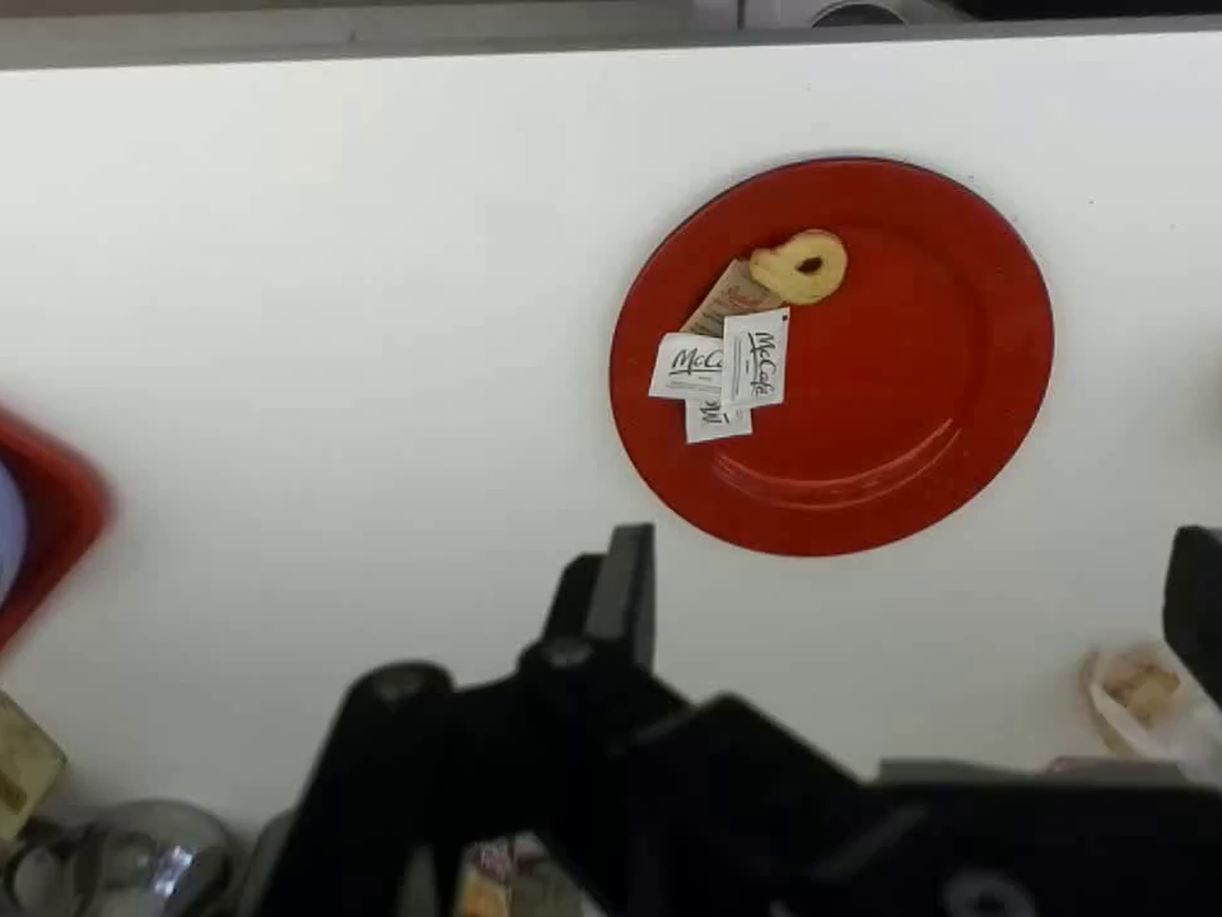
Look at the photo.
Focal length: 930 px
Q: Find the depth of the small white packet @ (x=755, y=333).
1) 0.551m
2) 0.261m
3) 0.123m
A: 1) 0.551m
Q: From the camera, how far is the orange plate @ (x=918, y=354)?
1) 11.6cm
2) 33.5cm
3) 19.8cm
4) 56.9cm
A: 4) 56.9cm
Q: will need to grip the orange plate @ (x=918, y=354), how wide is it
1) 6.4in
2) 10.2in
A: 2) 10.2in
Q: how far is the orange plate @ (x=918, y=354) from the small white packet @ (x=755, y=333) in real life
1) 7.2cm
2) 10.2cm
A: 2) 10.2cm
